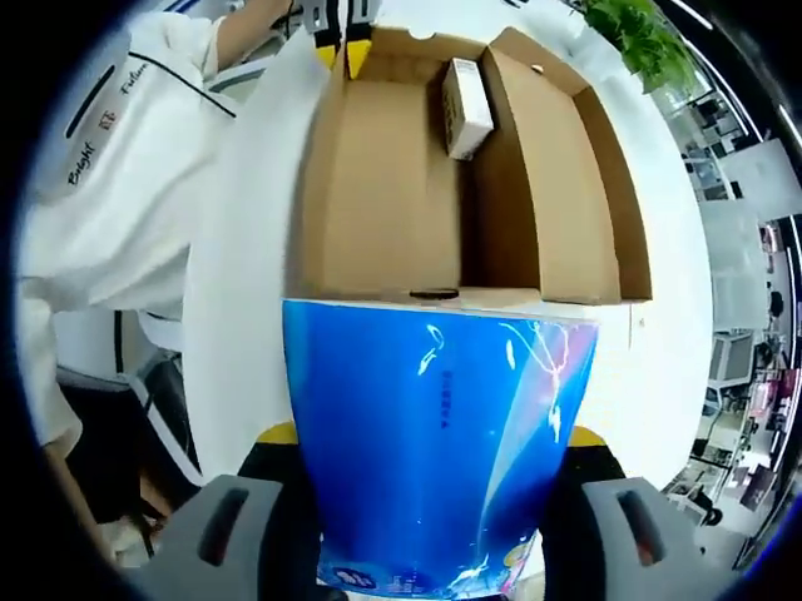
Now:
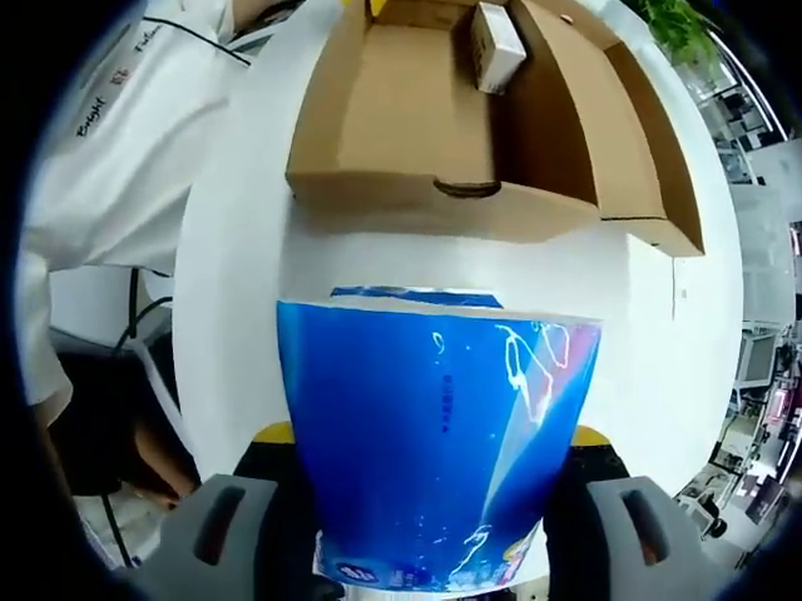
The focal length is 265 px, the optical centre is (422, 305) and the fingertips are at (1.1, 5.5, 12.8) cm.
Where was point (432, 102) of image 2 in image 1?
[406, 176]
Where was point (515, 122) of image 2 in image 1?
[481, 191]
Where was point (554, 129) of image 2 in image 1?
[512, 212]
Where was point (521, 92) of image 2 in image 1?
[487, 161]
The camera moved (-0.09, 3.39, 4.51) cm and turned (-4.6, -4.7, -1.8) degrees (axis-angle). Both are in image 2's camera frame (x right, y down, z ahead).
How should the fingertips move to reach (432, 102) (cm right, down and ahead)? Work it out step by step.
Same point in image 1: (406, 176)
Lens distortion: too large to triangulate
Depth by eye ≈ 18.7 cm
Right of the camera ≈ 0.9 cm
Down from the camera ≈ -18.4 cm
From the fingertips = (right, down, depth) − fingertips = (0.9, -18.4, 18.7) − (1.1, 5.5, 12.8) = (-0.2, -23.9, 5.9) cm
If I closed now, would that point be between the fingertips? no
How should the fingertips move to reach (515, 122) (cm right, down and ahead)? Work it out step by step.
Same point in image 1: (481, 191)
Lens distortion: too large to triangulate
Depth by eye ≈ 18.0 cm
Right of the camera ≈ 8.1 cm
Down from the camera ≈ -16.0 cm
From the fingertips = (right, down, depth) − fingertips = (8.1, -16.0, 18.0) − (1.1, 5.5, 12.8) = (7.0, -21.5, 5.2) cm
If I closed now, would that point be between the fingertips? no
